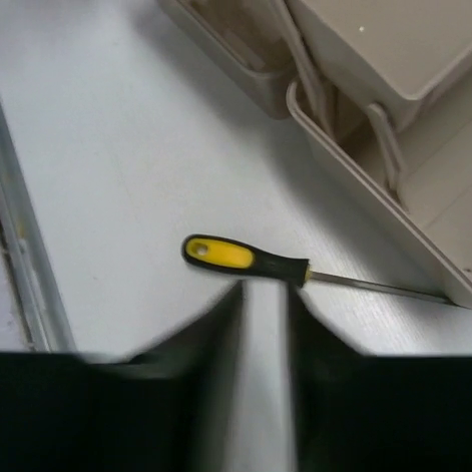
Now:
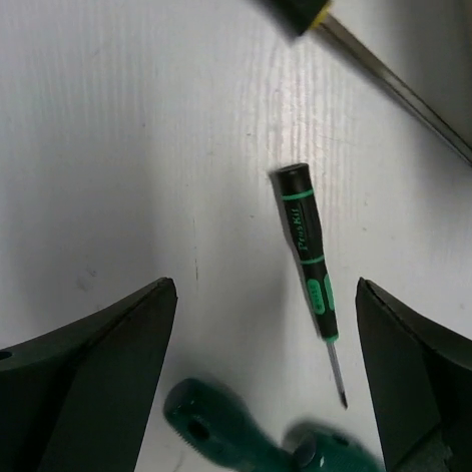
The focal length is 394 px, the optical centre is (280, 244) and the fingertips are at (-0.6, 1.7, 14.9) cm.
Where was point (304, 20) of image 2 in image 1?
[299, 278]
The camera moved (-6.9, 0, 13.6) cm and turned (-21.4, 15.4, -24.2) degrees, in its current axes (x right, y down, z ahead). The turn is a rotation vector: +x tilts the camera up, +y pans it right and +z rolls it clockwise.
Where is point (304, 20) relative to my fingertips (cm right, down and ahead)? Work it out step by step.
In image 1: (299, 278)
Lens distortion: small
Corrected for the turn = (299, 278) rotated by (21.4, -15.4, 24.2) degrees = (208, 112)
Shift in x = 208 - 304 = -96 px
Pixels from centre = 208 - 280 = -72 px
Depth = (focal length × move right - pixels from centre × move ahead) / shift = (394 × (-6.9) - (-72) × 13.6) / (-96) = (-2718.6 - (-979.2)) / (-96) = -1739.4 / (-96) = 18.1 cm
Right of the camera = (x - centre x) × depth / focal length = (304 - 280) × 18.1 / 394 = 1.1 cm
Down from the camera = (y - centre y) × depth / focal length = (20 - 244) × 18.1 / 394 = -10.3 cm
Offset = (right, down, depth) - fingertips = (1.1, -10.3, 18.1) - (-0.6, 1.7, 14.9) = (1.7, -12.0, 3.2) cm
Between the fingers? no
